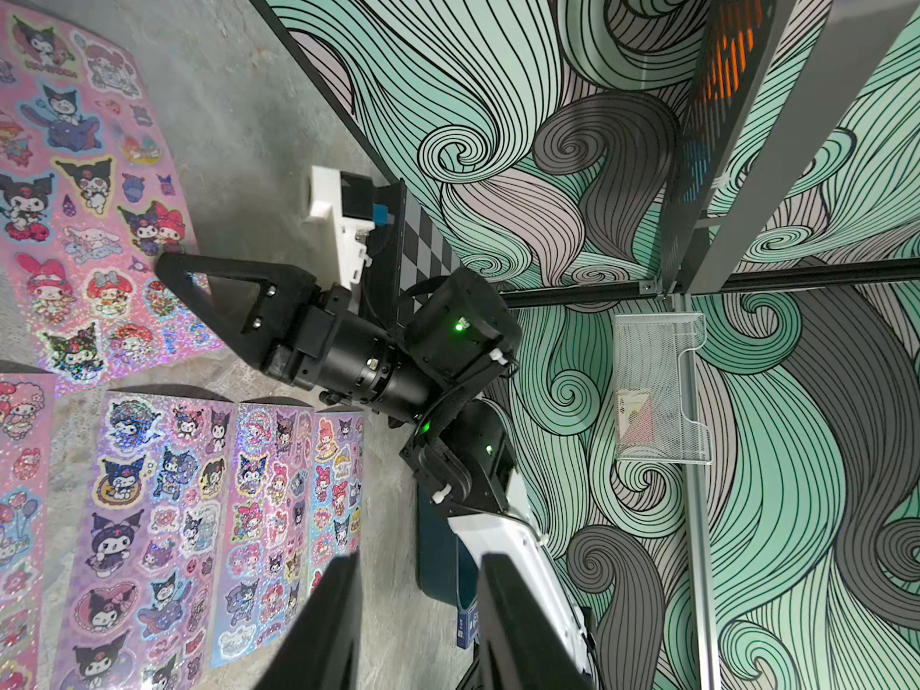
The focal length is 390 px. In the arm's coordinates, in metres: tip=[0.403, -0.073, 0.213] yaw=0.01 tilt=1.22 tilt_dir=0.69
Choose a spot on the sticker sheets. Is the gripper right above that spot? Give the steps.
Sticker sheets: at (134, 506)
Where the gripper would land: (20, 496)
Error right in the image ≈ 0.052 m
Error up in the image ≈ -0.014 m
Image right, in the arm's axes = (cos(yaw), sin(yaw)) = (cos(0.01), sin(0.01)) = (1.000, 0.010)
Image up, in the arm's axes = (-sin(yaw), cos(yaw)) = (-0.010, 1.000)
Move = error right × image right + error up × image up = 0.052 × (1.000, 0.010) + (-0.014) × (-0.010, 1.000) = (0.052, -0.013) m
Goal = tip + move = (0.403, -0.073) + (0.052, -0.013) = (0.455, -0.086) m
Length of the move = √(0.052² + (-0.013)²) = 0.054 m
Lined up (within 0.02 m)? 0.054 ≥ 0.02, so no
